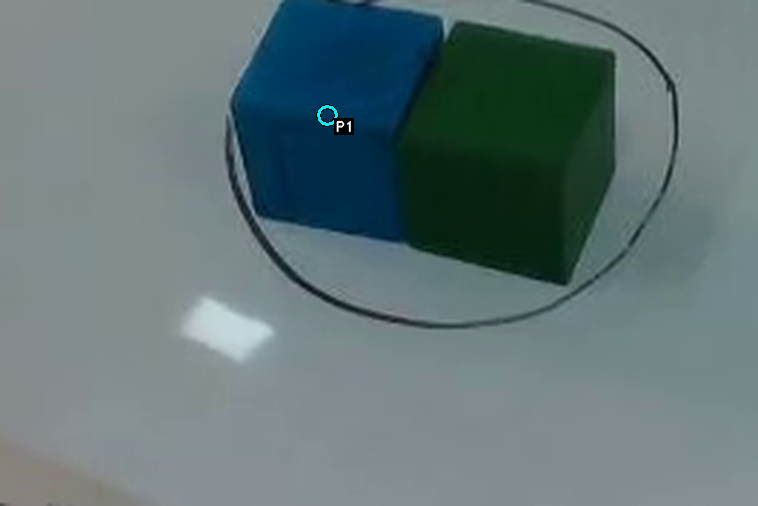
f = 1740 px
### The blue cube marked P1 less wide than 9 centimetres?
yes

